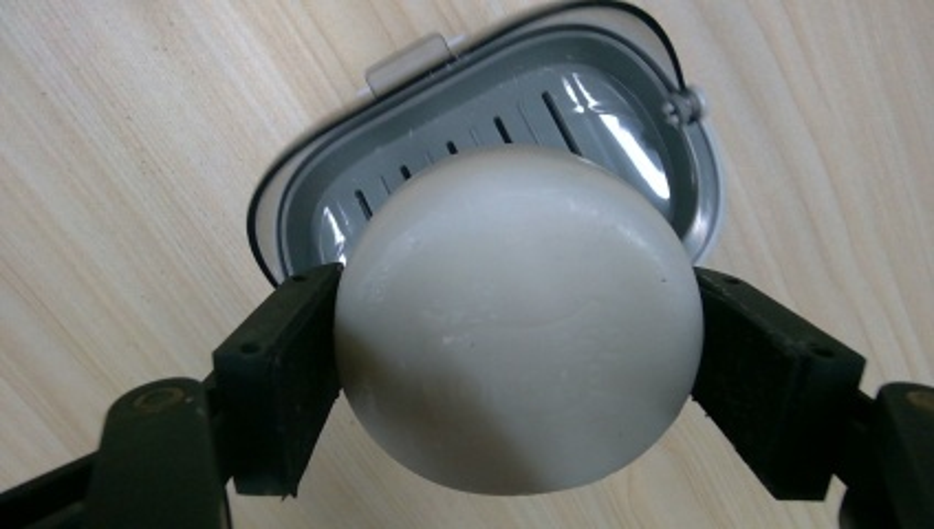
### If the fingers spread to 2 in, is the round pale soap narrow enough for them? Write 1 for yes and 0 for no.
0

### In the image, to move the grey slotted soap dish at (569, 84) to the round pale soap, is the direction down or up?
down

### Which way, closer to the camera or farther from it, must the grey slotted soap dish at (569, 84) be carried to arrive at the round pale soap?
closer

